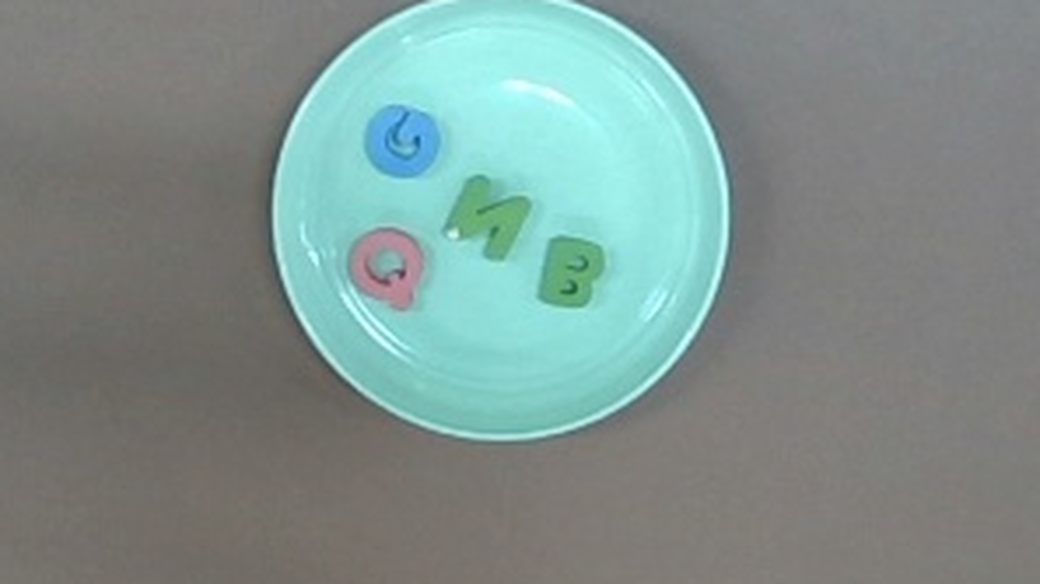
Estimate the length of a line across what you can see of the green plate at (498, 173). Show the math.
Physical size ≈ 19.9 cm
Edge pixels: (274, 215), (726, 215)
Size in the image = 726 - 274 = 452 px
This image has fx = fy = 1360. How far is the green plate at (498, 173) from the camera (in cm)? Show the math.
Distance from the camera = focal length · physical size / size in the image = 1360 · 19.9 / 452 = 59.9 cm
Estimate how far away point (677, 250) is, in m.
0.61
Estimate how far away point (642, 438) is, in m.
0.63
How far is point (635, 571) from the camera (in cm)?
64.8
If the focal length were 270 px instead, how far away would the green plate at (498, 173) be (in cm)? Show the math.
Distance from the camera = focal length · physical size / size in the image = 270 · 19.9 / 452 = 11.9 cm
